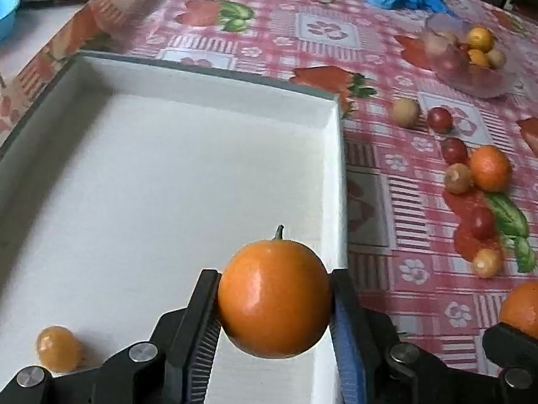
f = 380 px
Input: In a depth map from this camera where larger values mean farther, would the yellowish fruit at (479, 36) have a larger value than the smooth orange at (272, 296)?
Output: yes
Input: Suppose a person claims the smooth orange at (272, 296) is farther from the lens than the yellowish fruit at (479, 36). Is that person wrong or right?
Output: wrong
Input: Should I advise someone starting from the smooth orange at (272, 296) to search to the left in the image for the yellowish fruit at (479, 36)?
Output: no
